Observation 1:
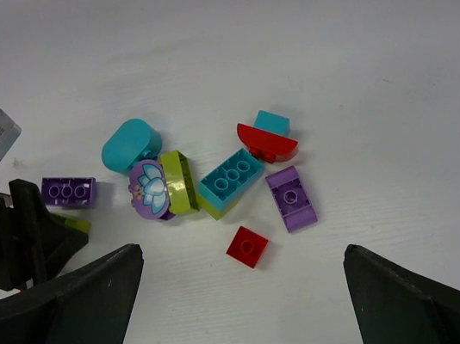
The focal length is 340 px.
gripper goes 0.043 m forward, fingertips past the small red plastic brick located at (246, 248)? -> No
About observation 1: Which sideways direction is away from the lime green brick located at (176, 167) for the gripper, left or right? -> Right
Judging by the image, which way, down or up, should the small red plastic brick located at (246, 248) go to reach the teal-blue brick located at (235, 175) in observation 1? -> Up
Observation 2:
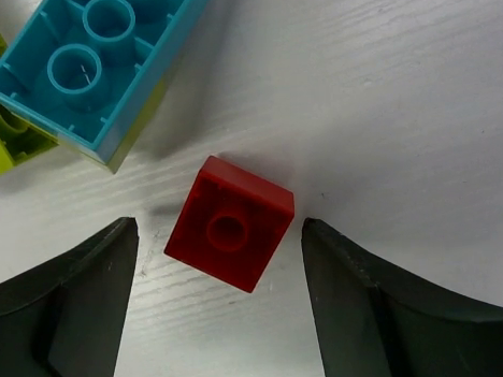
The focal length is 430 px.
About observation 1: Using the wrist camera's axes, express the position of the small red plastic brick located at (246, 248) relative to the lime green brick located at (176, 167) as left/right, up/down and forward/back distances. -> 0.071 m to the right; 0.081 m down; 0.009 m back
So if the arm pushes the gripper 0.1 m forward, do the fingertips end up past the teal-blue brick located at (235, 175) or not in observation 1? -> No
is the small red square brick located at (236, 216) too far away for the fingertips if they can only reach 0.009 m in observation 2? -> Yes
